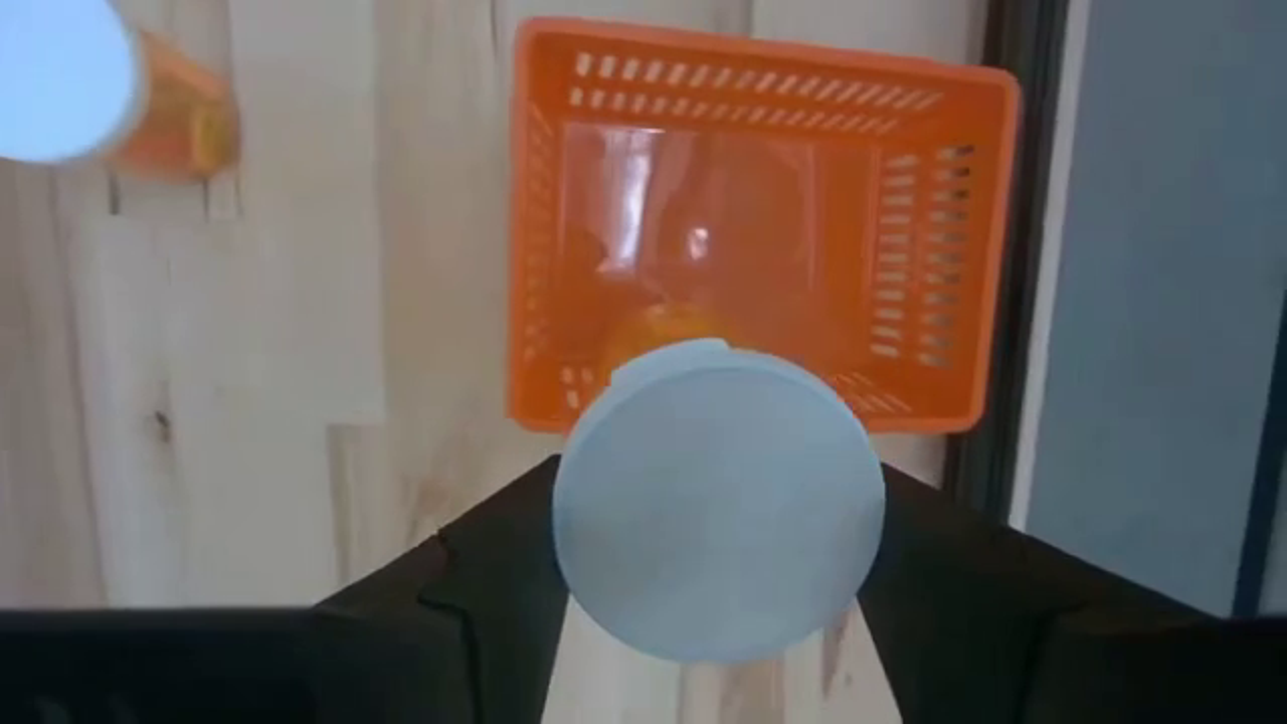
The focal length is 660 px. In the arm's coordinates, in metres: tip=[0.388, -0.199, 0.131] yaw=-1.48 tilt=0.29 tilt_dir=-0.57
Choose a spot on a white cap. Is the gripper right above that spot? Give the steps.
White cap: at (718, 499)
Where the gripper would land: (710, 479)
Error right in the image ≈ -0.002 m
Error up in the image ≈ 0.000 m
Image right, in the arm's axes = (cos(yaw), sin(yaw)) = (cos(-1.48), sin(-1.48)) = (0.091, -0.996)
Image up, in the arm's axes = (-sin(yaw), cos(yaw)) = (0.996, 0.091)
Move = error right * image right + error up * image up = -0.002 * (0.091, -0.996) + 0.000 * (0.996, 0.091) = (0.000, 0.002) m
New position = tip + move = (0.388, -0.199) + (0.000, 0.002) = (0.388, -0.197) m
Length of the move = sqrt(0.000^2 + 0.002^2) = 0.002 m
Lined up (within 0.02 m)? 0.002 < 0.02, so yes
